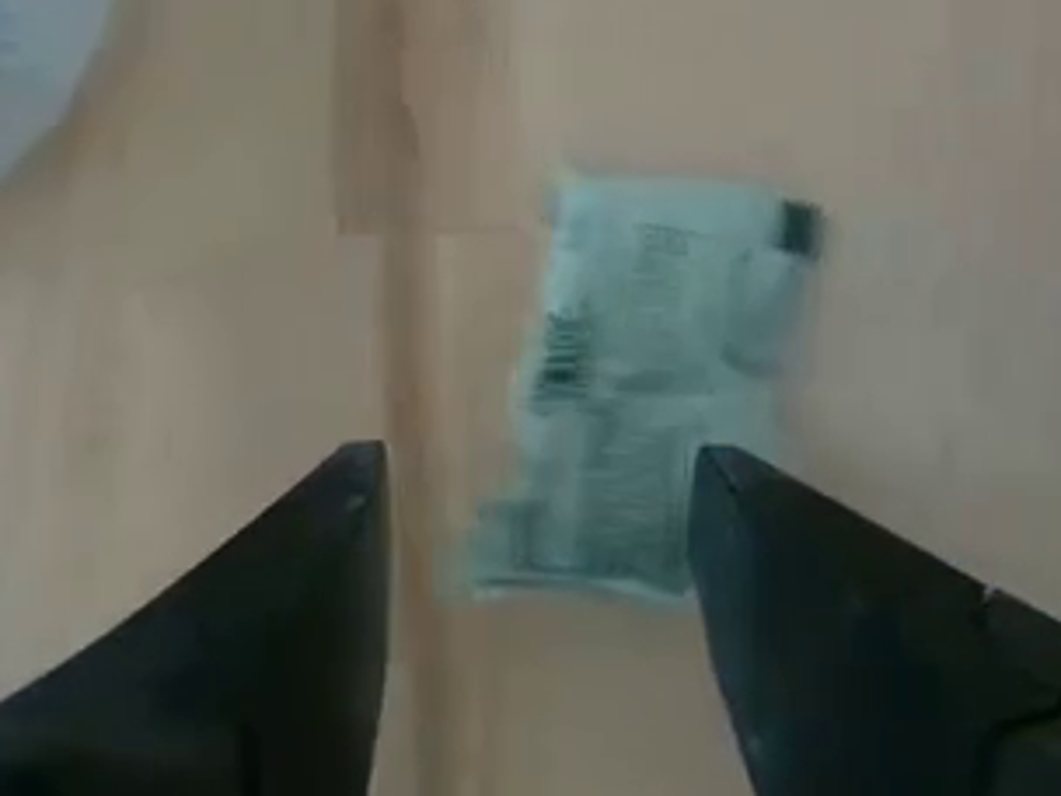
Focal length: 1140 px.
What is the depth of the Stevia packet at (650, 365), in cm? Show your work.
Actual span: about 4.8 cm
Opposite edges: (592, 592), (699, 179)
Span in the image = sqrt((699 - 592)^2 + (592 - 179)^2) = 427 px
Distance from the camera = focal length * actual span / span in the image = 1140 * 4.8 / 427 = 12.8 cm
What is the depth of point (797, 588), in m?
0.08
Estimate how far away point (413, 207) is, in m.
0.14
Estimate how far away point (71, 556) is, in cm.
13.7
